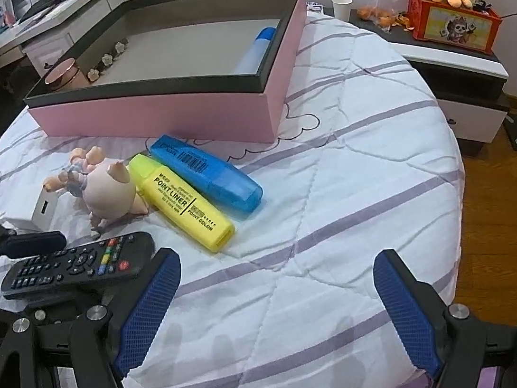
0.01 m of clearance, enough for the yellow highlighter?
no
closest to cam between the pink box and the black remote?
the black remote
I want to know how far the pink box seen at (x=176, y=32) is from the black remote seen at (x=115, y=259).
0.321 m
